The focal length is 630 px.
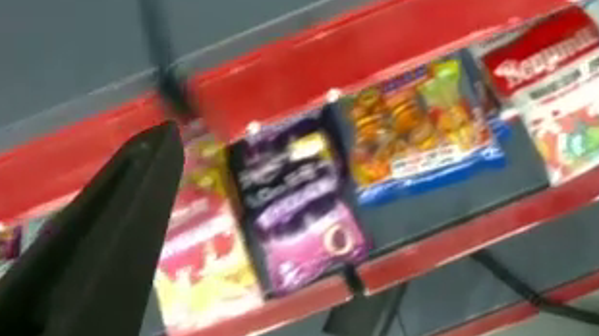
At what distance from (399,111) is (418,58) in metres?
0.378

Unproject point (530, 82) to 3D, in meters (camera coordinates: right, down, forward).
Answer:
(0.252, -0.092, 0.660)

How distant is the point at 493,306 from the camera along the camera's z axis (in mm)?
1005

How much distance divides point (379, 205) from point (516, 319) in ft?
1.500

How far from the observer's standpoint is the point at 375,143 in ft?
2.263

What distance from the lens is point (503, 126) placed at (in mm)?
678

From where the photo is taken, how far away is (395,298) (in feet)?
3.403

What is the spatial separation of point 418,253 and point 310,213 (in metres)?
0.127

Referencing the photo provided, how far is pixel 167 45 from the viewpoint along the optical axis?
0.323m

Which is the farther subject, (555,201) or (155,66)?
(555,201)

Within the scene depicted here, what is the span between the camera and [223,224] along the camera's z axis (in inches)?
28.02

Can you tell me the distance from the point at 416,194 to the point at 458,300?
0.414m

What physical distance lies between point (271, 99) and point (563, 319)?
3.025 ft

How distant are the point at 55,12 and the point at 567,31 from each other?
20.62 inches

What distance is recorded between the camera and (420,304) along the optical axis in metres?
1.042

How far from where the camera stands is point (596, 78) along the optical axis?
0.641 metres

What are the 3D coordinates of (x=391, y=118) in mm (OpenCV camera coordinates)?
(104, -53, 695)

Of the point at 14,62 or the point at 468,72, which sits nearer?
the point at 14,62

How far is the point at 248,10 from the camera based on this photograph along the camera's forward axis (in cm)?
31.4

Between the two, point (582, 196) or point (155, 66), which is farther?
point (582, 196)

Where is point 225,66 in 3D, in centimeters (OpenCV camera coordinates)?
(-3.4, -4.8, 31.4)
